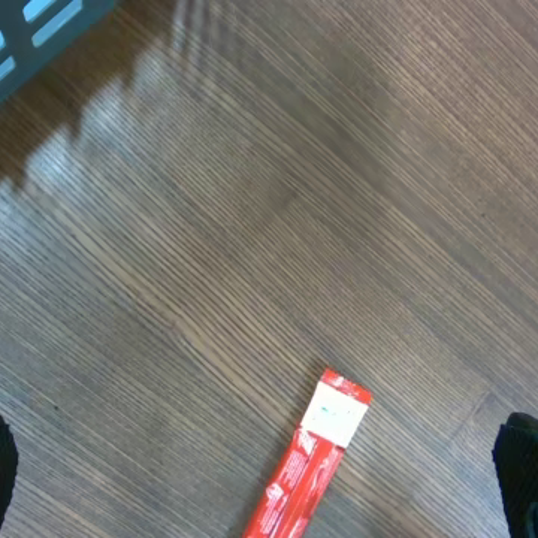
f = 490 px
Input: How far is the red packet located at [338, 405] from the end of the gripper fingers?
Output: 16.9 centimeters
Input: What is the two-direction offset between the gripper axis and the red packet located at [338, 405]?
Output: right: 4.3 centimeters, then down: 10.4 centimeters
